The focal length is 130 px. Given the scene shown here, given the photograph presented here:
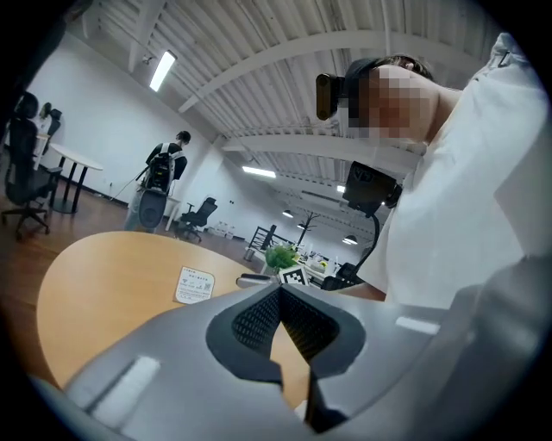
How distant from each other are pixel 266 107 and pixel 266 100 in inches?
6.68

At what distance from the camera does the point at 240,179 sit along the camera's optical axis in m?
4.929

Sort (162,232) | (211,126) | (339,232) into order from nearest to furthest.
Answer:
(162,232), (211,126), (339,232)

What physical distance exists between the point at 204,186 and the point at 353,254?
570.5cm

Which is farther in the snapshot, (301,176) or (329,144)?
(301,176)

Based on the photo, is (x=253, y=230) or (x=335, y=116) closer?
(x=335, y=116)

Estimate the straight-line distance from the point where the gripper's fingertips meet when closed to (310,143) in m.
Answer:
2.667

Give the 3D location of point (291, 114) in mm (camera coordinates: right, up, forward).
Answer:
(280, 1888, 1979)

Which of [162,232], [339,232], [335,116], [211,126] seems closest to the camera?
[335,116]

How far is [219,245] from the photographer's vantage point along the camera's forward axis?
3.737 meters

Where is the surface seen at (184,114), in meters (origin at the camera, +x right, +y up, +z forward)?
(-2.460, 2.797, 2.449)

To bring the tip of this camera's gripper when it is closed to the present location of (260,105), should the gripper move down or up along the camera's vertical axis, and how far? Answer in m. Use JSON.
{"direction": "up", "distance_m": 2.204}

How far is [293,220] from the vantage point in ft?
17.059

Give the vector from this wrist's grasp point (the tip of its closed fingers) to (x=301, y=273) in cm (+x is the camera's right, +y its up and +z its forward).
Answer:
(5.7, -9.0, 21.1)

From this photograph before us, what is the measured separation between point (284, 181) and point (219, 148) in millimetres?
2421

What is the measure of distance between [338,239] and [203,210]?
184.94 inches

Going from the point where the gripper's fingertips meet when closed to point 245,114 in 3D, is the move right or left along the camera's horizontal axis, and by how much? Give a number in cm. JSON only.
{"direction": "left", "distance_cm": 69.4}

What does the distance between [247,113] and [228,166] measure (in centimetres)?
233.8

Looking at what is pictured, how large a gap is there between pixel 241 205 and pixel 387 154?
5004 mm

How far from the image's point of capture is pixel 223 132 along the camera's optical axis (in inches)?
131.40

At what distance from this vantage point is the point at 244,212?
217.70 inches

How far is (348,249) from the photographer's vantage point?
14.793ft

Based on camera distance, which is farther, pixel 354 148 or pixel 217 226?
pixel 217 226

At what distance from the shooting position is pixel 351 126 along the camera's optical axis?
1.661 metres

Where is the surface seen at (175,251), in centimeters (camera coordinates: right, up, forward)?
(-58.2, -18.7, 62.7)

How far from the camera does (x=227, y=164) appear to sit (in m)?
4.269

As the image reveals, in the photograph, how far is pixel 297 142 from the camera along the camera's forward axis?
235.9 cm
